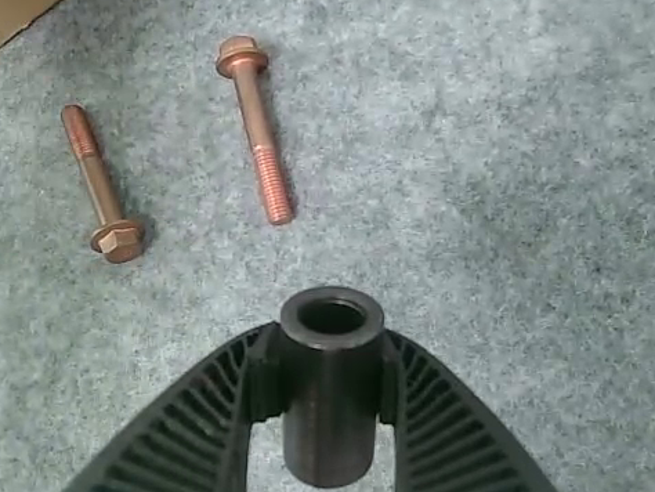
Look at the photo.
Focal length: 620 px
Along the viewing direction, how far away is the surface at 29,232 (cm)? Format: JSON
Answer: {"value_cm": 27.0}
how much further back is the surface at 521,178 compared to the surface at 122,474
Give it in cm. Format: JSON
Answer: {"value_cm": 12.7}
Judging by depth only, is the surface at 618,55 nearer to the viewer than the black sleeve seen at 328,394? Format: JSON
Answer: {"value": false}
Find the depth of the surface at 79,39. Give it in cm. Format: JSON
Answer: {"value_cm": 28.6}
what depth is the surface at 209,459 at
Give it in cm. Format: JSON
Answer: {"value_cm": 9.4}
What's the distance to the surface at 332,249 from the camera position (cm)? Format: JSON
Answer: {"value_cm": 23.1}
